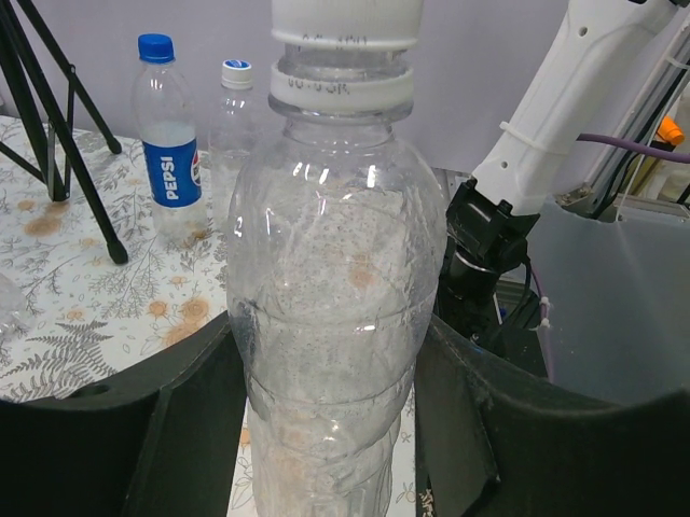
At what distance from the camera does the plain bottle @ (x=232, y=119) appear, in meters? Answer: about 0.459 meters
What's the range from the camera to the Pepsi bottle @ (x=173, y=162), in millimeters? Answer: about 443 millimeters
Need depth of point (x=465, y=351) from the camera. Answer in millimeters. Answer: about 98 millimeters
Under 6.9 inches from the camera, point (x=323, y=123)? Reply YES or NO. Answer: YES
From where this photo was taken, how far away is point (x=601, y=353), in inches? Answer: about 19.3 inches
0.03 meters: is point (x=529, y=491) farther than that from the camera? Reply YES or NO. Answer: YES
